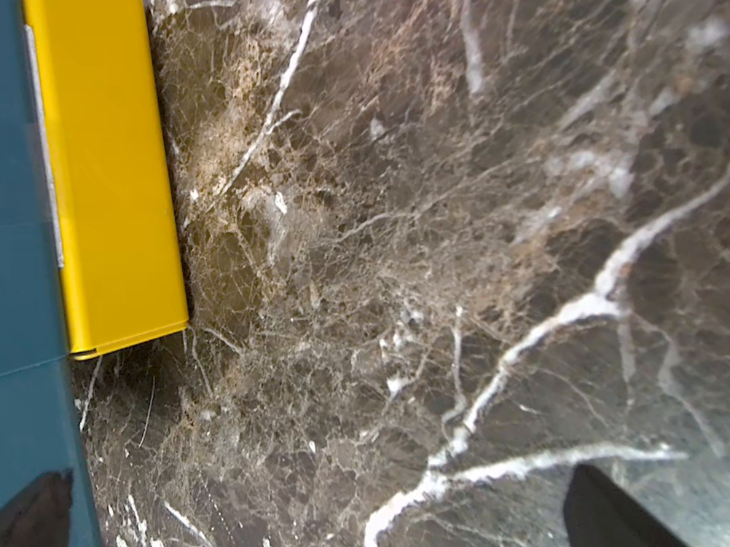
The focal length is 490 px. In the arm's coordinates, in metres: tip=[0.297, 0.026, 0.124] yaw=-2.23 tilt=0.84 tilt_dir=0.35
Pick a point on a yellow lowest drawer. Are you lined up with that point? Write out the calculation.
Yellow lowest drawer: at (106, 162)
Going straight down, the gripper lands at: (527, 358)
Error right in the image ≈ -0.211 m
Error up in the image ≈ 0.070 m
Image right, in the arm's axes = (cos(yaw), sin(yaw)) = (cos(-2.23), sin(-2.23)) = (-0.612, -0.790)
Image up, in the arm's axes = (-sin(yaw), cos(yaw)) = (0.790, -0.612)
Move = error right × image right + error up × image up = -0.211 × (-0.612, -0.790) + 0.070 × (0.790, -0.612) = (0.184, 0.124) m
Target = tip + move = (0.297, 0.026) + (0.184, 0.124) = (0.481, 0.150) m
Length of the move = √(0.184² + 0.124²) = 0.222 m
Lined up (within 0.02 m)? 0.222 ≥ 0.02, so no
